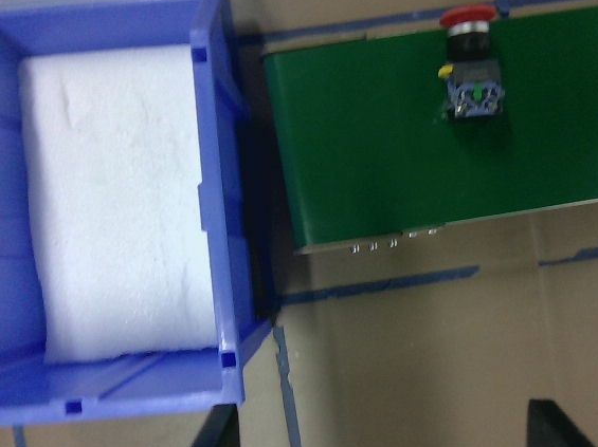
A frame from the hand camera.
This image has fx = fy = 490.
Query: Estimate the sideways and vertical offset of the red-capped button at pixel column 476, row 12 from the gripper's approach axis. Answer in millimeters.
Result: Right 87 millimeters, then up 205 millimeters
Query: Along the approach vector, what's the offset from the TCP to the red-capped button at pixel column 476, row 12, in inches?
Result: 9.2 inches
